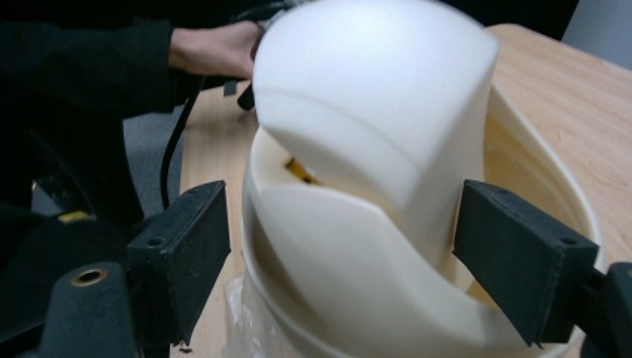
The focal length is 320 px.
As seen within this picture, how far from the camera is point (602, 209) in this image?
27.6cm

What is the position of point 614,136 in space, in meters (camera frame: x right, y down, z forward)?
(0.318, -0.046, 0.340)

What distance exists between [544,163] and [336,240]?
101mm

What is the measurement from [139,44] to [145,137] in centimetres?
124.3

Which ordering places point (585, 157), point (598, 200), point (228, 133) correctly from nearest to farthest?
point (598, 200)
point (585, 157)
point (228, 133)

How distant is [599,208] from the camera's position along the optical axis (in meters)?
0.278

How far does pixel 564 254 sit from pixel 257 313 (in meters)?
0.216

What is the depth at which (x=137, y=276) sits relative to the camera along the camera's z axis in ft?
0.211

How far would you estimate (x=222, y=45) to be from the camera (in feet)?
1.133

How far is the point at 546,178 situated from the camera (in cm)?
13.3

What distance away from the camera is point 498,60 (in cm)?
49.5

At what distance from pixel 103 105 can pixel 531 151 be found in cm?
40.1

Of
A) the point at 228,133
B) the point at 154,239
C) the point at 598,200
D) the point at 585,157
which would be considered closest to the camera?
the point at 154,239

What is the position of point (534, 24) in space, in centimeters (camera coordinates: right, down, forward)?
(93.5, -66.1, 136.5)

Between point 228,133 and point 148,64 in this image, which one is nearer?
point 148,64

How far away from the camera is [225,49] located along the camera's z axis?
1.132 ft

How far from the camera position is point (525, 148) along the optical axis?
138mm

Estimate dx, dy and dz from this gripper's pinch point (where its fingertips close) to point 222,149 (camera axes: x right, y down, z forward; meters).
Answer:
(-0.123, -0.045, 0.289)

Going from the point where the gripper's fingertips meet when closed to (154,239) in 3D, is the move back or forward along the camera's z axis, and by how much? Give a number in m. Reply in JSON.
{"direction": "back", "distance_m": 0.046}

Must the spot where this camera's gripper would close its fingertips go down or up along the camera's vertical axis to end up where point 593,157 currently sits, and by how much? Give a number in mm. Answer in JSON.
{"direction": "up", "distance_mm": 31}

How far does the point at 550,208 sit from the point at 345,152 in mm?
98

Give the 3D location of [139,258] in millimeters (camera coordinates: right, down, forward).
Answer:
(-34, 15, 63)

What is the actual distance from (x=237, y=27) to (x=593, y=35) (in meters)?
1.696

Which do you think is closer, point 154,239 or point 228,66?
point 154,239

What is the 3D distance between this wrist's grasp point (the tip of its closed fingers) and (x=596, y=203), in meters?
0.292

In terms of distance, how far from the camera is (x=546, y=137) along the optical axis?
1.157 ft

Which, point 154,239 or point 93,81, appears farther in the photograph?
point 93,81
